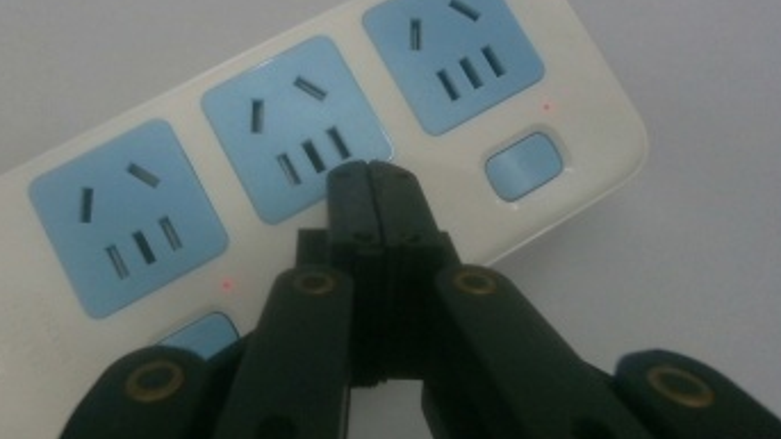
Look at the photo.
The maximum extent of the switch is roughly 2 cm.
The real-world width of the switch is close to 1 cm.
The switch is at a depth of 11 cm.
